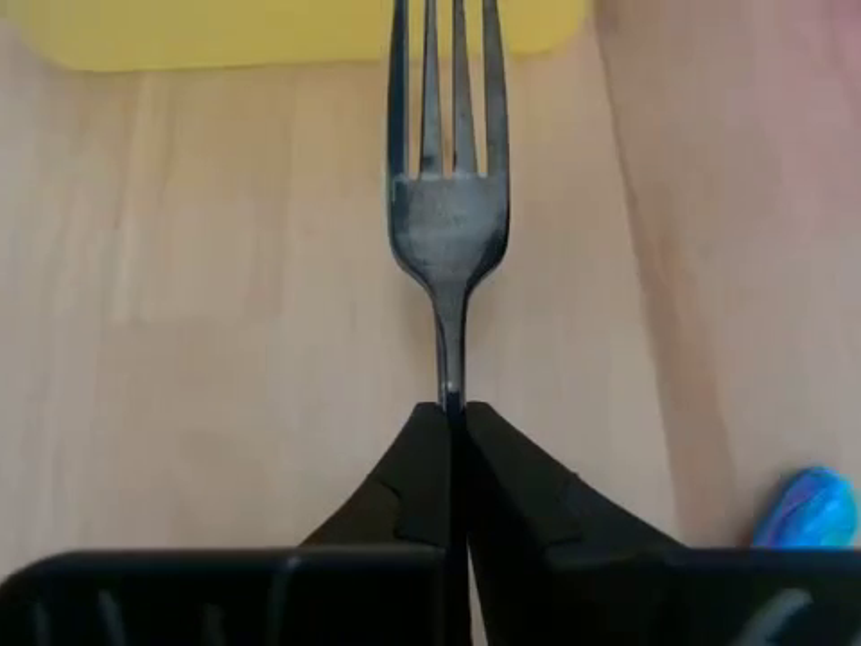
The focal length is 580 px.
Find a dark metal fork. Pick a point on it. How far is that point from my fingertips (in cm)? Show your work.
Where the fingertips would meet: pixel (460, 425), depth ~ 10.9 cm
Dark metal fork: pixel (447, 207), depth ~ 10.4 cm
Forward = object depth - fingertip depth = 10.4 - 10.9 = -0.5 cm
Right of the fingertips ~ -0.3 cm
Down from the fingertips ~ -4.0 cm
Total distance = sqrt(forward**2 + right**2 + down**2) = sqrt((-0.5)**2 + (-0.3)**2 + (-4.0)**2) = 4.0 cm
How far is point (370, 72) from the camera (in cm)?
16.5
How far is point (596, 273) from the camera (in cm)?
14.4
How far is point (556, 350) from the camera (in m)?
0.138
